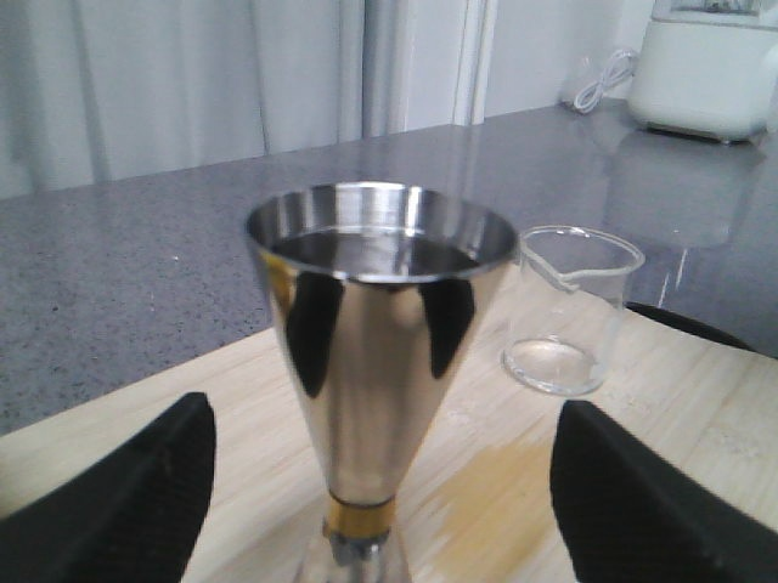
Query: How much space is there between your fingertips and the jigger, in inches? Answer in JSON.
Result: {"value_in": 1.1}
